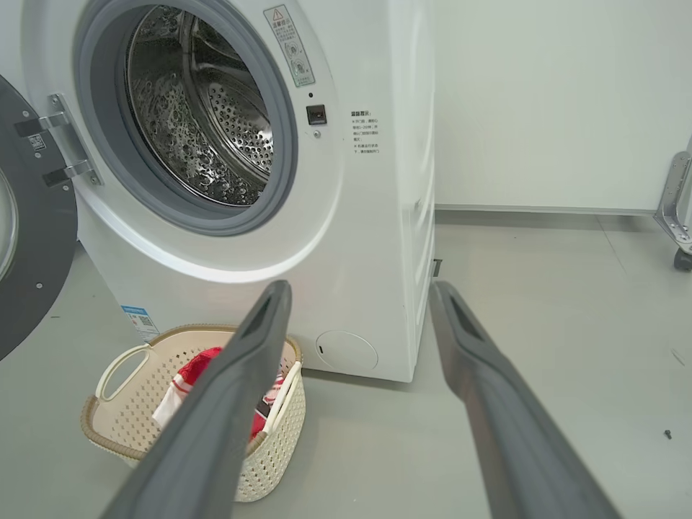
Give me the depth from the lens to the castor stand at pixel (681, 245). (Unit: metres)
0.766 m, roughly.
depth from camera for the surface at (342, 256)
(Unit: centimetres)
48.1 cm.
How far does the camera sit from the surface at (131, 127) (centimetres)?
Depth: 53.8 cm.
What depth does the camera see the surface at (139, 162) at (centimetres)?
About 54.1 cm.
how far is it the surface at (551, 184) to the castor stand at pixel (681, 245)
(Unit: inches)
Around 12.2 in.
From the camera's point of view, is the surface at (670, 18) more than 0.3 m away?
yes
